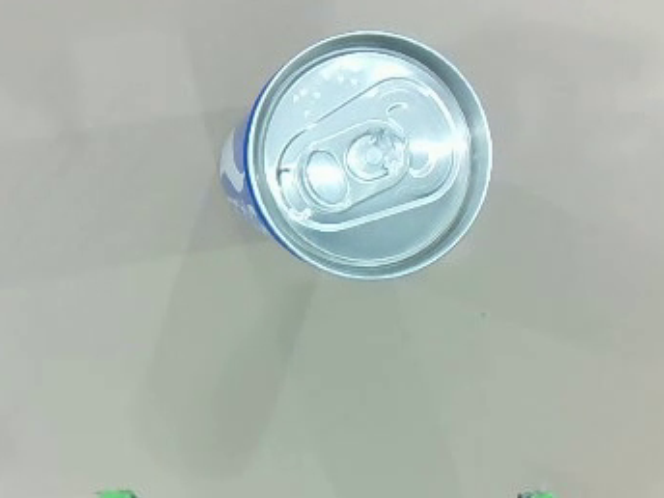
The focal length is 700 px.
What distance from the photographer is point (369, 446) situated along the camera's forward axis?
0.288 meters

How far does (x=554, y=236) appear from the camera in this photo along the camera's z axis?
0.295 meters

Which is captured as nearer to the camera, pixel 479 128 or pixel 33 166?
pixel 479 128

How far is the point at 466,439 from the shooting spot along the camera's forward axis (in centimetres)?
29.7

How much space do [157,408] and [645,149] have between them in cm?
24.5

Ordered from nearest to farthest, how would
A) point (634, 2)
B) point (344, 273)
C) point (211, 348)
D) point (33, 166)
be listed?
point (344, 273) → point (33, 166) → point (211, 348) → point (634, 2)

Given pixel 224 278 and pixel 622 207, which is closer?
pixel 224 278

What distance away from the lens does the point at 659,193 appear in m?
0.305

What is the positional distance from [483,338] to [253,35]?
0.518 feet

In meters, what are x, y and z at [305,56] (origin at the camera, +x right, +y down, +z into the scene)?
(-0.005, -0.039, 0.139)

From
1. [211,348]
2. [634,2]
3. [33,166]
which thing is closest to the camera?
[33,166]

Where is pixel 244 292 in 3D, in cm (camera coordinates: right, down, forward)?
(-3.4, 1.7, 27.1)

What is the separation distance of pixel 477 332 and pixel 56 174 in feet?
0.605

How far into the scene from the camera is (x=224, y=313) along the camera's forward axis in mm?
270

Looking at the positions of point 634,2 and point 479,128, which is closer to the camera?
point 479,128

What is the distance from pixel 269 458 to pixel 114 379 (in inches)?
2.84

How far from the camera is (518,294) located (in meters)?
0.295

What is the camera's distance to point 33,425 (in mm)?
258

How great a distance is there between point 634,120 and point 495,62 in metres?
0.074

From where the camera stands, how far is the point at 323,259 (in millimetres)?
143

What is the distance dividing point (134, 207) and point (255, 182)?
0.133m

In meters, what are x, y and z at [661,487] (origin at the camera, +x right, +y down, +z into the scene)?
(0.175, 0.122, 0.324)

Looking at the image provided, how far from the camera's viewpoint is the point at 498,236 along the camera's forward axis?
29.0cm
